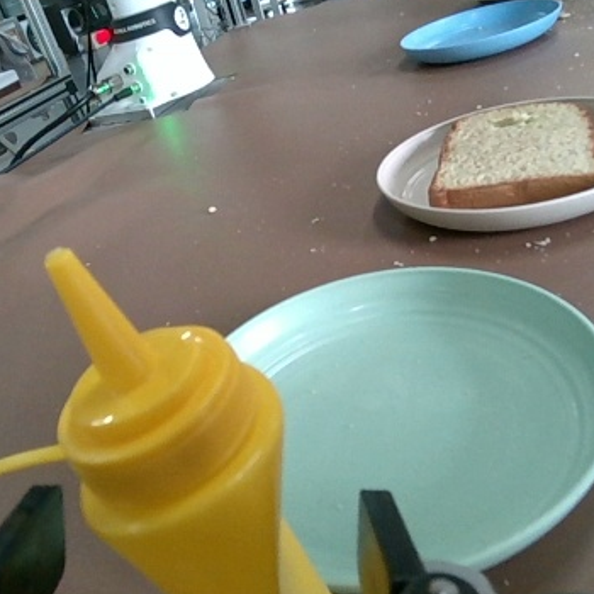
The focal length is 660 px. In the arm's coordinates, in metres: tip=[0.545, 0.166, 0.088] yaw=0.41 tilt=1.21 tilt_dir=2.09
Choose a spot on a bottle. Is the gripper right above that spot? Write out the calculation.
Bottle: at (170, 425)
Spot straight below the gripper: below the image
Error right in the image ≈ 0.011 m
Error up in the image ≈ -0.029 m (measured parallel to the ground, though from here the point appears above the landing spot)
Image right, in the arm's axes = (cos(yaw), sin(yaw)) = (cos(0.41), sin(0.41)) = (0.917, 0.399)
Image up, in the arm's axes = (-sin(yaw), cos(yaw)) = (-0.399, 0.917)
Move = error right * image right + error up * image up = 0.011 * (0.917, 0.399) + (-0.029) * (-0.399, 0.917) = (0.022, -0.022) m
Goal = tip + move = (0.545, 0.166) + (0.022, -0.022) = (0.567, 0.144) m
Distance to move = sqrt(0.022^2 + (-0.022)^2) = 0.031 m
Lined up (within 0.02 m)? 0.031 >= 0.02, so no
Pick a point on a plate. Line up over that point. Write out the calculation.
Plate: at (455, 391)
Spot straight below the gripper: below the image
Error right in the image ≈ 0.081 m
Error up in the image ≈ 0.127 m
Image right, in the arm's axes = (cos(yaw), sin(yaw)) = (cos(0.41), sin(0.41)) = (0.917, 0.399)
Image up, in the arm's axes = (-sin(yaw), cos(yaw)) = (-0.399, 0.917)
Move = error right * image right + error up * image up = 0.081 * (0.917, 0.399) + 0.127 * (-0.399, 0.917) = (0.024, 0.149) m
Goal = tip + move = (0.545, 0.166) + (0.024, 0.149) = (0.569, 0.315) m
Distance to move = sqrt(0.024^2 + 0.149^2) = 0.151 m
Already lined up (within 0.02 m)? 0.151 >= 0.02, so no
